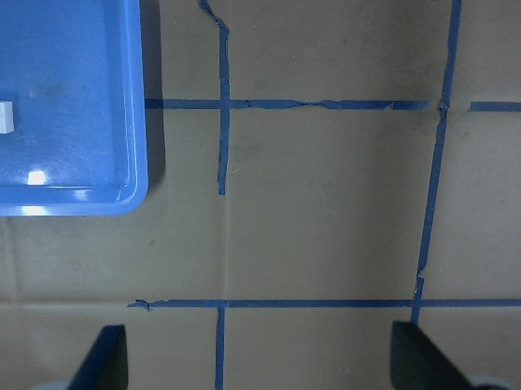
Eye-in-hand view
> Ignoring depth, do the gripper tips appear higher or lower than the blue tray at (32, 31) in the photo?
In the photo, the gripper tips appear lower than the blue tray at (32, 31).
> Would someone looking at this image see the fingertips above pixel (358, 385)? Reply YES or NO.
YES.
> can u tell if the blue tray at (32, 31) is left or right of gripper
Left for the blue tray at (32, 31).
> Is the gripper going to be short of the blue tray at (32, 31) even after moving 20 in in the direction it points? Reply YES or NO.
NO
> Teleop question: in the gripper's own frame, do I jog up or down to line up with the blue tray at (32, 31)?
Move the gripper up.
